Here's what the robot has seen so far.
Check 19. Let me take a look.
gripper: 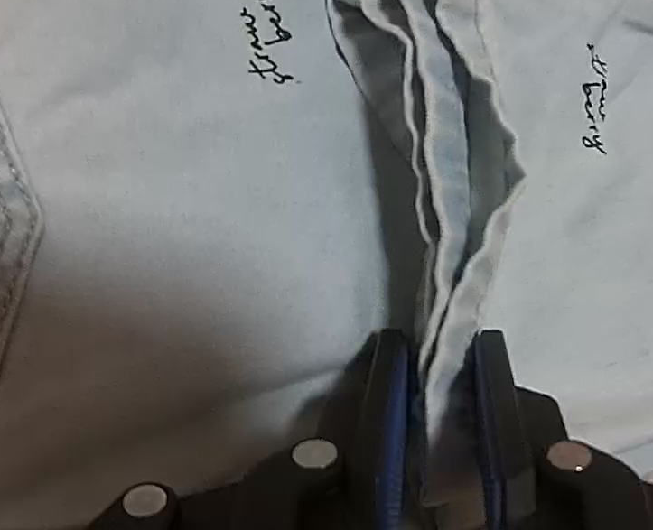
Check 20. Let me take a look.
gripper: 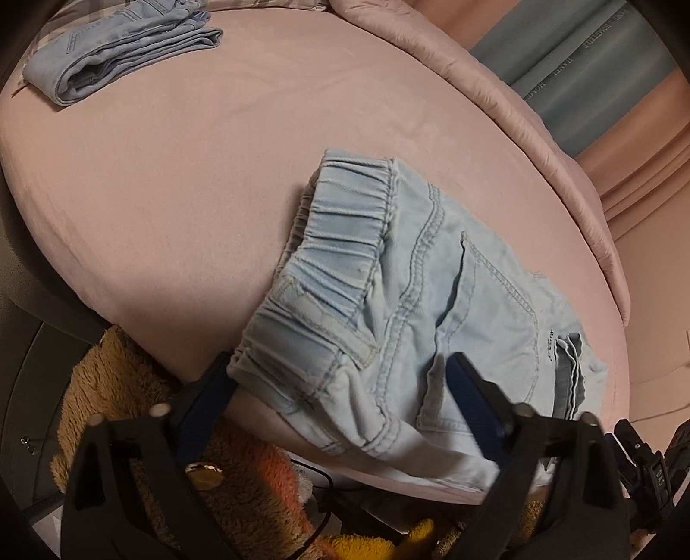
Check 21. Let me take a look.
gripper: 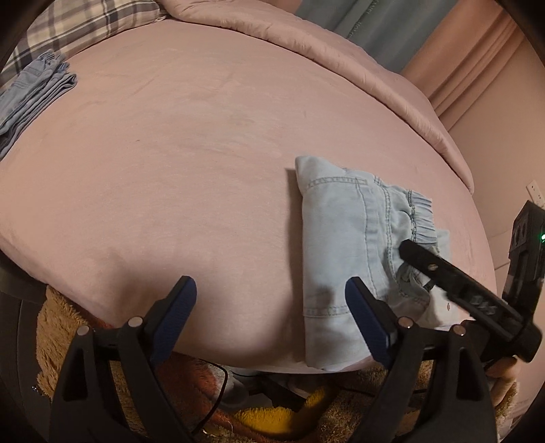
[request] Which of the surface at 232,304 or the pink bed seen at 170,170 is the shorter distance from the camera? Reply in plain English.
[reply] That would be the surface at 232,304.
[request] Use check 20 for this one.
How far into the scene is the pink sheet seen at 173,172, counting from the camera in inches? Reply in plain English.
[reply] I'd say 4.2 inches.
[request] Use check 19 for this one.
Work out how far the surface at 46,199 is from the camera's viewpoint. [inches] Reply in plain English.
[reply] About 3.9 inches from the camera.
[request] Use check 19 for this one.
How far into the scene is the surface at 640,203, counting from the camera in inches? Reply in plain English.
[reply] Its depth is about 5.9 inches.
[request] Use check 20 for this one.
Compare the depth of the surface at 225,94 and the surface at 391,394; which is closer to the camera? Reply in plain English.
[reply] Pretty sure it's the surface at 391,394.
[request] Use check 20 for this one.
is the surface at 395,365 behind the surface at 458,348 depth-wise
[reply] Nope
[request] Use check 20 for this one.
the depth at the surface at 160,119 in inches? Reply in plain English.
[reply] Roughly 4.5 inches.
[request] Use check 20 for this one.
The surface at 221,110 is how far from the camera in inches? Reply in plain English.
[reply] That's 5.5 inches.
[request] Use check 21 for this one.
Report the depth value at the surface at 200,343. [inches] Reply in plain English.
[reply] Estimated at 4.6 inches.
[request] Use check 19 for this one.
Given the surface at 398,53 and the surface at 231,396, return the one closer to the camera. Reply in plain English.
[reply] the surface at 231,396
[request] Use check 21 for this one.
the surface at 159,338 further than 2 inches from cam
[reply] Yep
